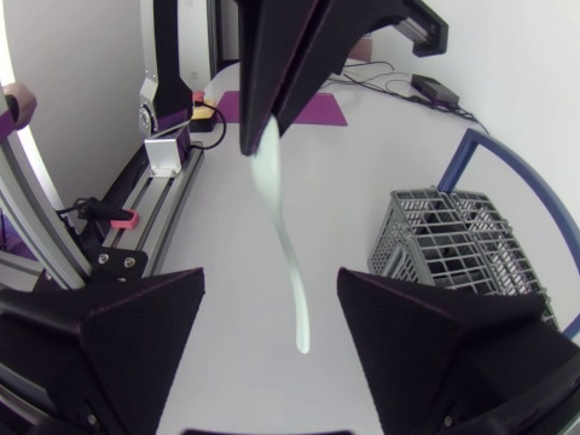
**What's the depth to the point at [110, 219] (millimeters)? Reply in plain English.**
From the viewpoint of this photo, the point at [110, 219] is 316 mm away.

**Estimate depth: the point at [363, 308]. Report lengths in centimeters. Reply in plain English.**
The point at [363, 308] is at a depth of 8.9 cm.

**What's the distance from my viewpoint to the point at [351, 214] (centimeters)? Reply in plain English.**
In this image, the depth of the point at [351, 214] is roughly 42.7 cm.

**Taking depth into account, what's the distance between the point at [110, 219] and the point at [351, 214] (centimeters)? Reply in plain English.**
Measured point to point, the point at [110, 219] and the point at [351, 214] are 35.6 cm apart.

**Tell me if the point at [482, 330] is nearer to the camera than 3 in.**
yes

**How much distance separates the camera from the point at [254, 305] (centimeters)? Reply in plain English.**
The point at [254, 305] has a depth from the camera of 30.8 cm.

